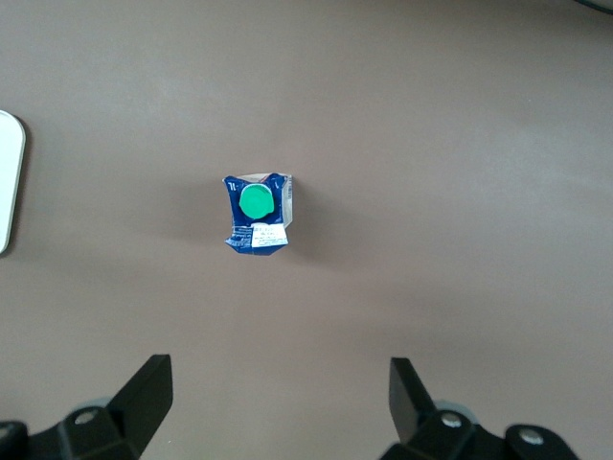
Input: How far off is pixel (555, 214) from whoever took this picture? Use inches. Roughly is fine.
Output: 22 in.
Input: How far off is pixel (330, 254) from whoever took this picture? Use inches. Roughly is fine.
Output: 22 in.
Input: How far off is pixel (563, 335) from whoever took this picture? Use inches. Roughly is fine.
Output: 23 in.
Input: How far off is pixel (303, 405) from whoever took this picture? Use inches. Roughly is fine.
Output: 24 in.
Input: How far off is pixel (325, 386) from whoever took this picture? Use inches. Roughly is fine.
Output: 24 in.
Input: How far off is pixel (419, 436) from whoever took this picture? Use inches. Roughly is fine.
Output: 4 in.
